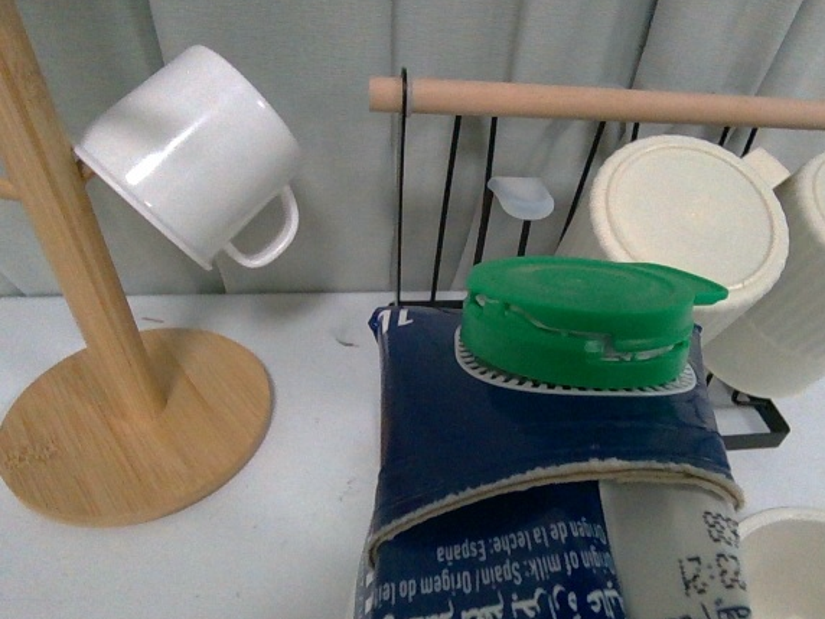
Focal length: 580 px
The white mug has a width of 9 cm.
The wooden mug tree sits 23 cm from the camera.
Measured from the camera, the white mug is 22 cm away.
